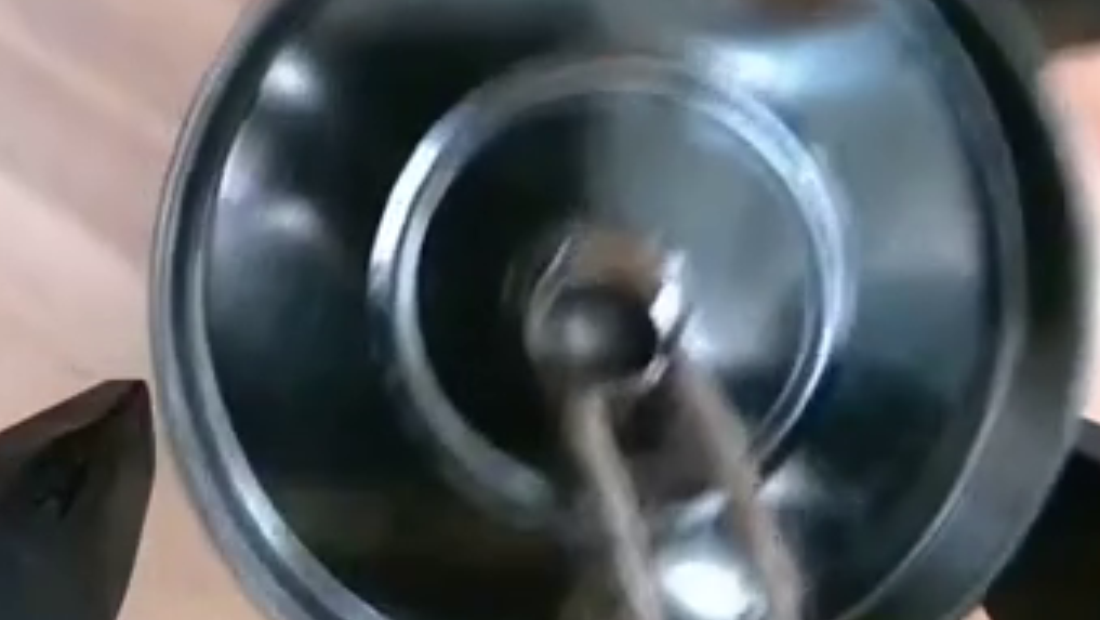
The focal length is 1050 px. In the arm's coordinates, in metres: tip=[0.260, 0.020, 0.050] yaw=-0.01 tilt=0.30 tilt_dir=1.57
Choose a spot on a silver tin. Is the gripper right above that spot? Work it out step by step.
Silver tin: pixel (608, 271)
Spot straight below the gripper: (562, 416)
Offset right in the picture ≈ 0.003 m
Offset up in the picture ≈ 0.017 m
Picture right, in the arm's axes = (cos(yaw), sin(yaw)) = (cos(-0.01), sin(-0.01)) = (1.000, -0.010)
Picture up, in the arm's axes = (-sin(yaw), cos(yaw)) = (0.010, 1.000)
Move = offset right · picture right + offset up · picture up = 0.003 · (1.000, -0.010) + 0.017 · (0.010, 1.000) = (0.003, 0.017) m
New position = tip + move = (0.260, 0.020) + (0.003, 0.017) = (0.263, 0.037) m
Distance to move = √(0.003² + 0.017²) = 0.017 m
Lined up (within 0.02 m)? 0.017 < 0.02, so yes
